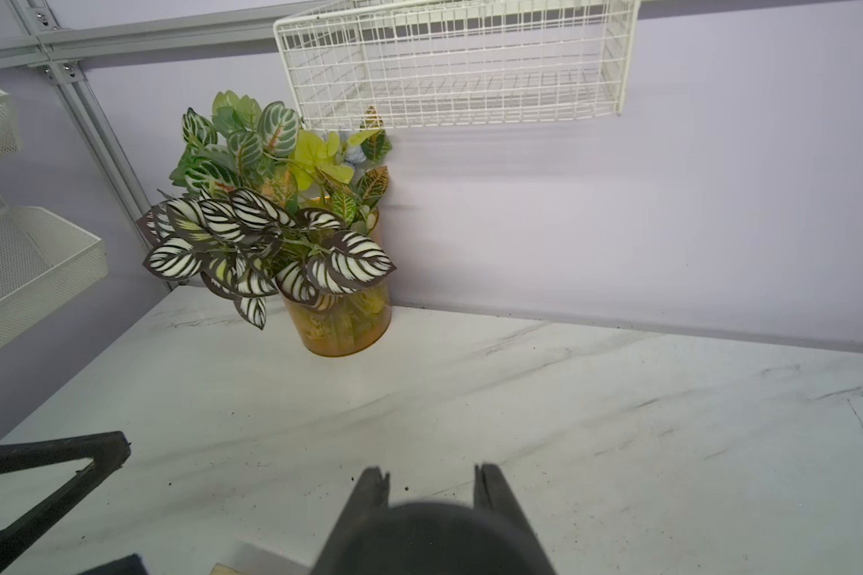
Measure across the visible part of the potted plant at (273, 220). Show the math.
True span ≈ 26.3 cm
Opposite edges: (261, 328), (286, 108)
Span in the image = √((286 − 261)² + (328 − 108)²) = 221 px
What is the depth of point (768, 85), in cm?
37.9
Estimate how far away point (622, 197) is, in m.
0.48
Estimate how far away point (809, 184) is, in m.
0.42
